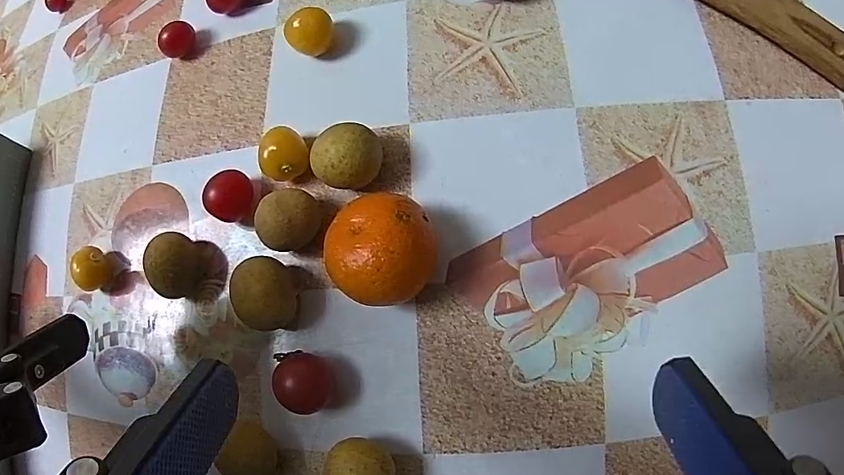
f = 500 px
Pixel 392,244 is 3 cm above the work surface.
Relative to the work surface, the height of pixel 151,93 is 0 cm.
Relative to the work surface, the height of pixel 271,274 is 2 cm.
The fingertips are 5 cm off the work surface.
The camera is 18 cm above the work surface.
